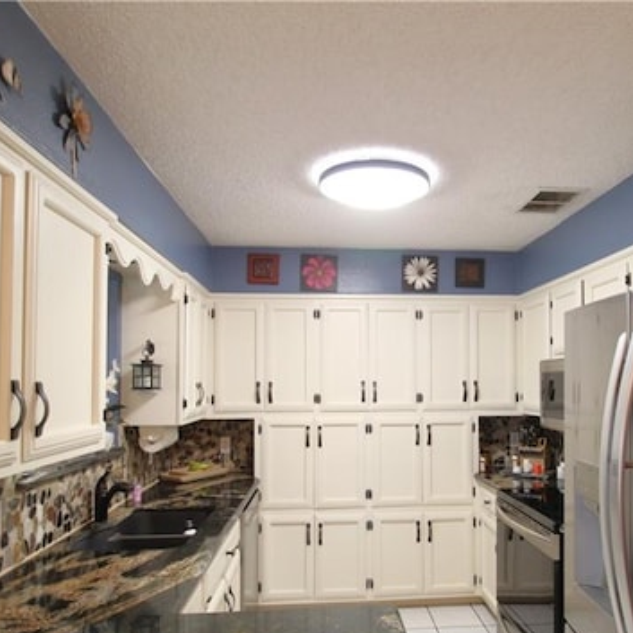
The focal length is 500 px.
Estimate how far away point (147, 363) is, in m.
2.555
